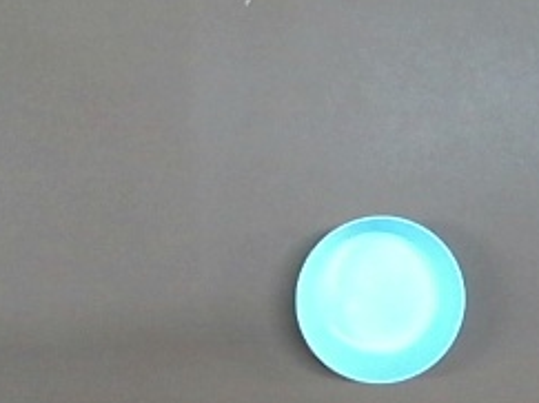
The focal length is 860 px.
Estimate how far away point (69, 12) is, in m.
0.608
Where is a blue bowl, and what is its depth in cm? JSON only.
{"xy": [380, 295], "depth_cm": 63.8}
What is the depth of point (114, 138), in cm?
62.3
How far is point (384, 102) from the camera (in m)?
0.620
